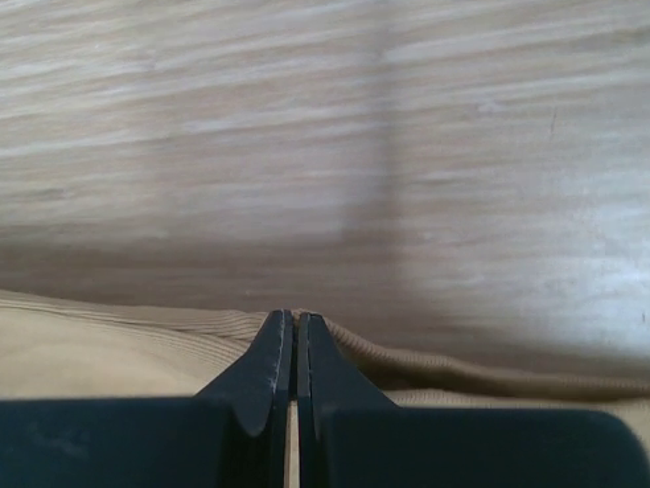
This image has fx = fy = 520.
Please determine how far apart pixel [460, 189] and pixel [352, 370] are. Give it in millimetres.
about 110 millimetres
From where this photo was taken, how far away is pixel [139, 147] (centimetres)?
about 22 centimetres
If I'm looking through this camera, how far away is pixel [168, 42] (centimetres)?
about 21 centimetres
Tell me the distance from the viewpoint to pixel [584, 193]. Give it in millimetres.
about 177 millimetres
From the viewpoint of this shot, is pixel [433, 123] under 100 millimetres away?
no
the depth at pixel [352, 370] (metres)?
about 0.10 metres
